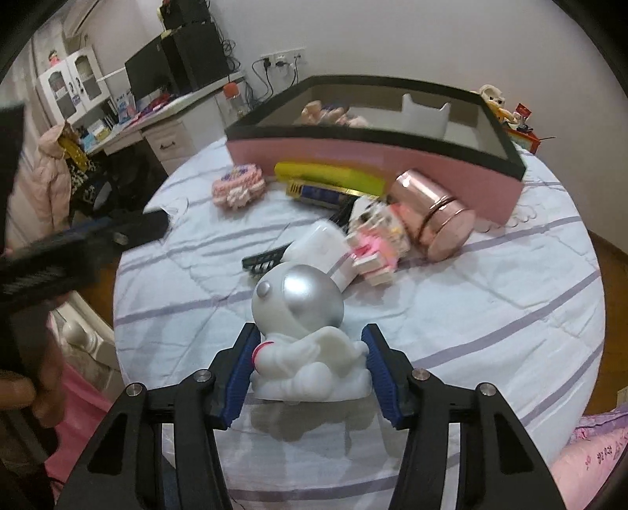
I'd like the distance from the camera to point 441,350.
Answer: Looking through the camera, point 441,350 is about 11.5cm away.
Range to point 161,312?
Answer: The camera sees point 161,312 at a depth of 16.2cm.
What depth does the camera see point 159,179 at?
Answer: Point 159,179 has a depth from the camera of 155.1cm.
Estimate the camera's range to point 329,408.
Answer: Relative to the camera, point 329,408 sits at a depth of 11.0cm.
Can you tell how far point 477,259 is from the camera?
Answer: The distance from the camera to point 477,259 comes out to 14.4cm.
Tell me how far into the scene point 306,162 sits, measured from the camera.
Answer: In this image, the depth of point 306,162 is roughly 20.6cm.
